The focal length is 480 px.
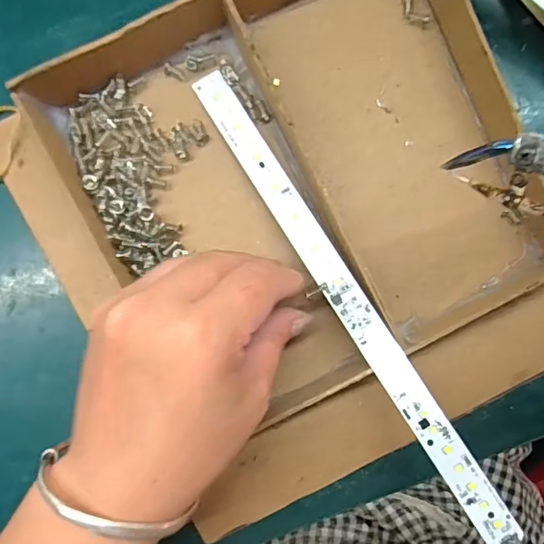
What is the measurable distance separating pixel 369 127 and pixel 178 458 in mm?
201

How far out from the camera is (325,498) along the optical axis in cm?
26.5

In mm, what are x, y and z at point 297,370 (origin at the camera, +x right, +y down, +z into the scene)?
(15, 57, 267)

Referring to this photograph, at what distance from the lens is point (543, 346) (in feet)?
0.849

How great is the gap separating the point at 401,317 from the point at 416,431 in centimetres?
7.0

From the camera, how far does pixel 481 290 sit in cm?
26.3

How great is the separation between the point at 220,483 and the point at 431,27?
0.283 m

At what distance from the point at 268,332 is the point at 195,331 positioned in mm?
62

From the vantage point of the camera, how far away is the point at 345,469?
0.868 feet

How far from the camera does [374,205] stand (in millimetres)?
268

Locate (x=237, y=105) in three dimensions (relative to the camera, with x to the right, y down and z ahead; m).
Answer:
(-0.017, -0.088, 0.275)

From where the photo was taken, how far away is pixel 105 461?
0.179 m

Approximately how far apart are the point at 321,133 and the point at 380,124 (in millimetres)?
34

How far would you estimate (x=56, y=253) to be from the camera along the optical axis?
10.97 inches

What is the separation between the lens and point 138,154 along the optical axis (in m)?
0.276

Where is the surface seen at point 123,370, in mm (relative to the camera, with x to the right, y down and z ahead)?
(-51, 36, 172)

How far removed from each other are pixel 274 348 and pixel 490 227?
5.78 inches

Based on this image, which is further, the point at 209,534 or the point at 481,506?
the point at 209,534

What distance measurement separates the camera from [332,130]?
0.905 feet

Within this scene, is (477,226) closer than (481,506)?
No

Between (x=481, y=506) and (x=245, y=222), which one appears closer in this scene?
(x=481, y=506)
